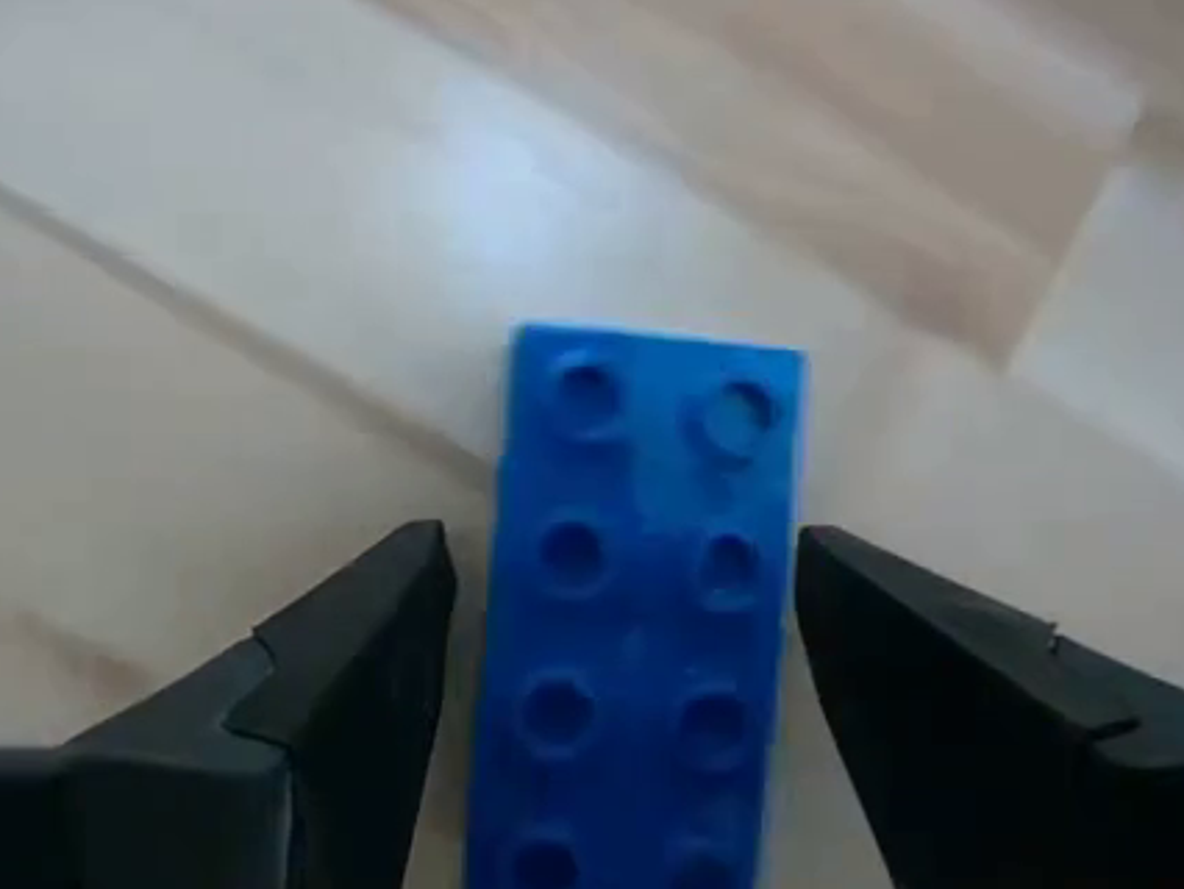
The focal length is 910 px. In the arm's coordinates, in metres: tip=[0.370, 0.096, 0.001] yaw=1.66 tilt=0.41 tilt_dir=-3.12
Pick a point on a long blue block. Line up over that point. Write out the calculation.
Long blue block: pixel (635, 593)
Where the gripper would land: (633, 559)
Error right in the picture: about -0.001 m
Error up in the picture: about -0.002 m
Picture right, in the arm's axes = (cos(yaw), sin(yaw)) = (cos(1.66), sin(1.66)) = (-0.089, 0.996)
Picture up, in the arm's axes = (-sin(yaw), cos(yaw)) = (-0.996, -0.089)
Move = error right * picture right + error up * picture up = -0.001 * (-0.089, 0.996) + (-0.002) * (-0.996, -0.089) = (0.002, -0.001) m
Target = tip + move = (0.370, 0.096) + (0.002, -0.001) = (0.372, 0.095) m
Length of the move = sqrt(0.002^2 + (-0.001)^2) = 0.002 m
Lined up before moving (within 0.02 m)? 0.002 < 0.02, so yes
